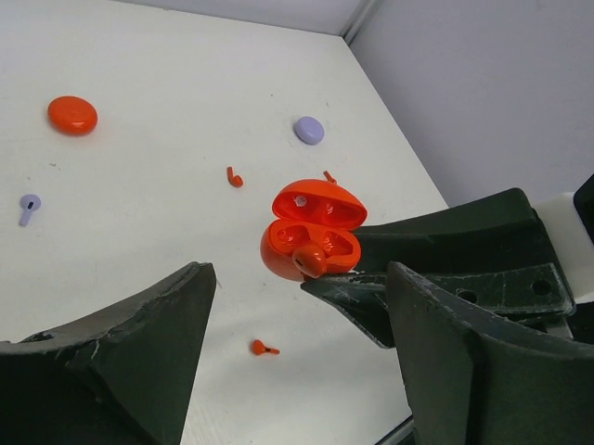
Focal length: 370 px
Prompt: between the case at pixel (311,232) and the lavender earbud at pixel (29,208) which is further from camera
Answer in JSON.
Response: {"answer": "lavender earbud"}

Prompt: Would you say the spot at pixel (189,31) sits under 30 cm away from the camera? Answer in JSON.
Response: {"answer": false}

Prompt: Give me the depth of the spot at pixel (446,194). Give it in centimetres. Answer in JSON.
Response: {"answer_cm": 73.7}

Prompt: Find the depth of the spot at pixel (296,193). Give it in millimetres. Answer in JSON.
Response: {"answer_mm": 171}

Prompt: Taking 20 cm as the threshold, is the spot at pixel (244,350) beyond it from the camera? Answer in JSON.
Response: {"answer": true}

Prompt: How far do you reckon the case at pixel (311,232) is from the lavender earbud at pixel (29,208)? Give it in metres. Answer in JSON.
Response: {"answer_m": 0.325}

